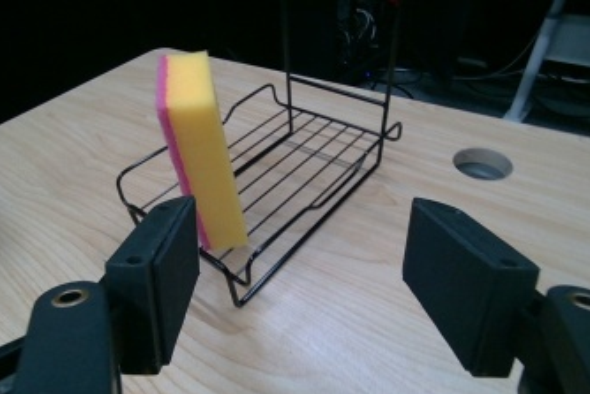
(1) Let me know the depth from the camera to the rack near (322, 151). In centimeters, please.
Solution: 39.2 centimeters.
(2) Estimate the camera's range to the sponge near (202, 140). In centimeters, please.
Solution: 19.8 centimeters.
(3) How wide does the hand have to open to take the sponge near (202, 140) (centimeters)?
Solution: 2.9 centimeters.
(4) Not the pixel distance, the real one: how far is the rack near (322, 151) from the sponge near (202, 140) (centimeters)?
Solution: 21.4 centimeters.
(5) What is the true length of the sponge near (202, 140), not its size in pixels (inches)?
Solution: 4.8 inches.
